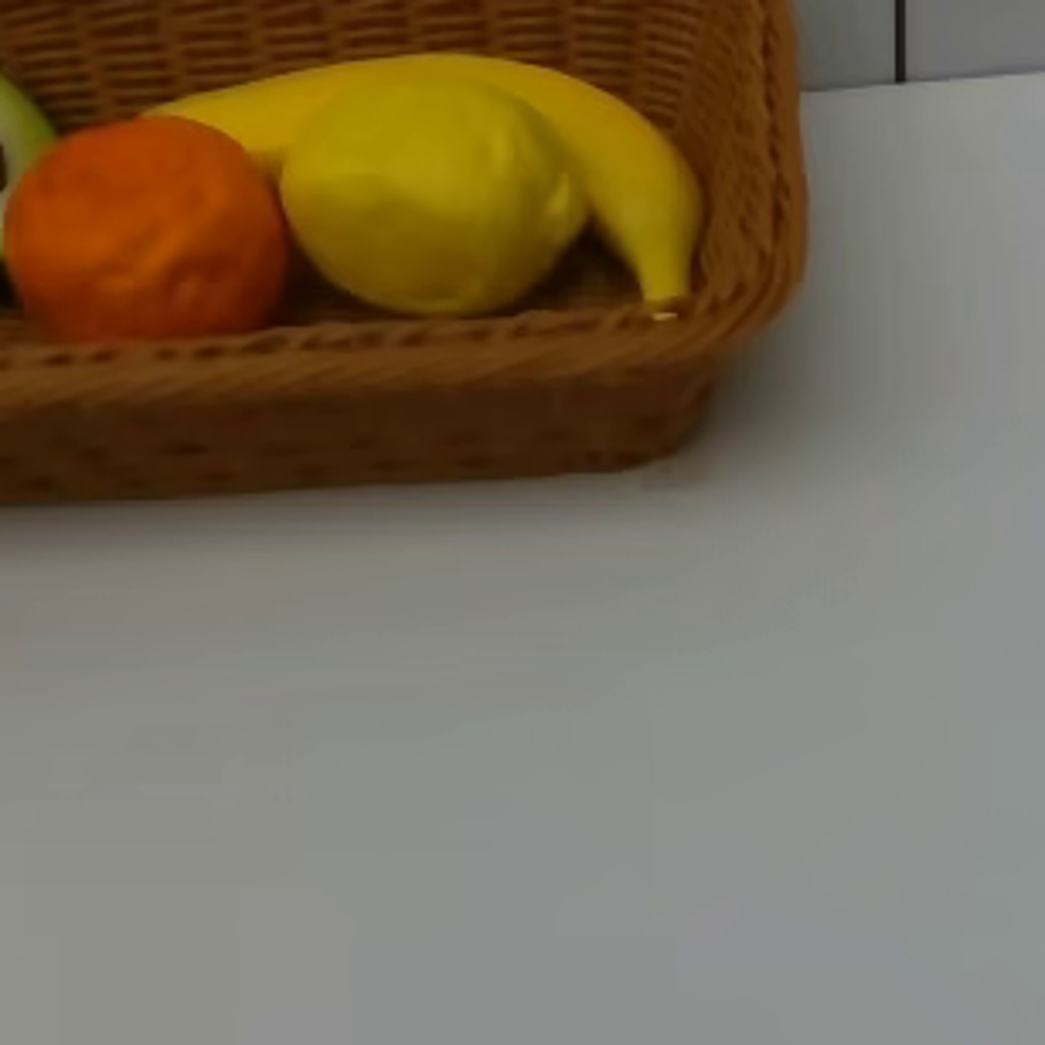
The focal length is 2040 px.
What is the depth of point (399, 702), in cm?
50.6
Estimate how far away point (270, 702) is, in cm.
51.0
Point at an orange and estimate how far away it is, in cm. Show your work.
Location: (144, 229)
Opposite edges: (8, 228), (284, 228)
Size in pixels = 284 - 8 = 276 px
Physical size ≈ 7.2 cm
Depth = focal length × physical size / size in pixels = 2040 × 7.2 / 276 = 53.2 cm
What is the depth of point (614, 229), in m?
0.56
